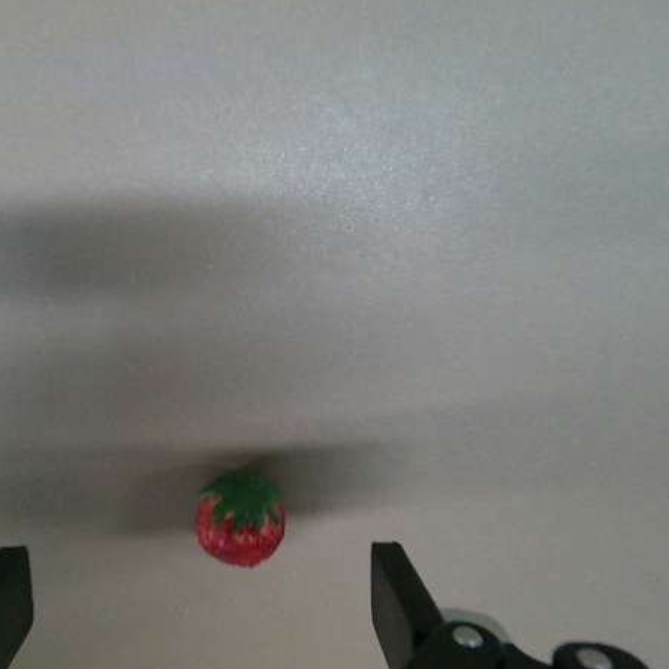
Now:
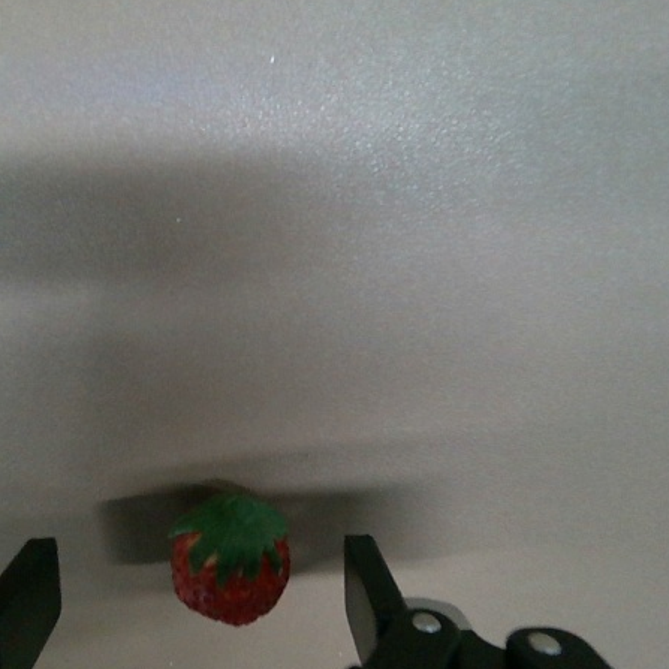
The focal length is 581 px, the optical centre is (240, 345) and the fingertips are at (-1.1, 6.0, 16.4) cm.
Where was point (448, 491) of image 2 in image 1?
[423, 451]
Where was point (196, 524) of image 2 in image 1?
[217, 490]
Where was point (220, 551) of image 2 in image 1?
[235, 509]
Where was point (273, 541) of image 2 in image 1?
[274, 503]
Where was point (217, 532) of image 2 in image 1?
[233, 495]
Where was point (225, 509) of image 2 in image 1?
[239, 480]
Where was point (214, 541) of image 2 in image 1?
[230, 502]
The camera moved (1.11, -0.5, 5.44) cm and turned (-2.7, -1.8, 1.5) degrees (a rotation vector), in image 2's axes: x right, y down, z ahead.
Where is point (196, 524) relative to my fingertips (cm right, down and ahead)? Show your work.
In image 1: (217, 490)
Lens distortion: small
With the camera's turn undone = (217, 490) rotated by (2.7, 1.8, -1.5) degrees = (239, 461)
Disparity in y = 461 - 524 = -63 px
Pixels from centre = 461 - 345 = 116 px
Depth = (focal length * move down - pixels from centre * move ahead) / disparity = (581 * (-0.5) - 116 * 5.44) / (-63) = (-290.5 - 631.04) / (-63) = -921.54 / (-63) = 14.6 cm
Right of the camera = (x - centre x) * depth / focal length = (196 - 240) * 14.6 / 581 = -1.1 cm
Down from the camera = (y - centre y) * depth / focal length = (524 - 345) * 14.6 / 581 = 4.5 cm
From the fingertips = (right, down, depth) - fingertips = (-1.1, 4.5, 14.6) - (-1.1, 6.0, 16.4) = (0.0, -1.5, -1.8) cm
Between the fingers? maybe
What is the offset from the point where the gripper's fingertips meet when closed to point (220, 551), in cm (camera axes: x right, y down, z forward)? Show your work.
In image 1: (235, 509)
Lens distortion: small
With the camera's turn undone = (235, 509) rotated by (2.7, 1.8, -1.5) degrees = (257, 480)
Disparity in y = 480 - 551 = -71 px
Pixels from centre = 480 - 345 = 135 px
Depth = (focal length * move down - pixels from centre * move ahead) / disparity = (581 * (-0.5) - 135 * 5.44) / (-71) = (-290.5 - 734.4) / (-71) = -1024.9 / (-71) = 14.4 cm
Right of the camera = (x - centre x) * depth / focal length = (220 - 240) * 14.4 / 581 = -0.5 cm
Down from the camera = (y - centre y) * depth / focal length = (551 - 345) * 14.4 / 581 = 5.1 cm
From the fingertips = (right, down, depth) - fingertips = (-0.5, 5.1, 14.4) - (-1.1, 6.0, 16.4) = (0.6, -0.9, -2.0) cm
Between the fingers? maybe
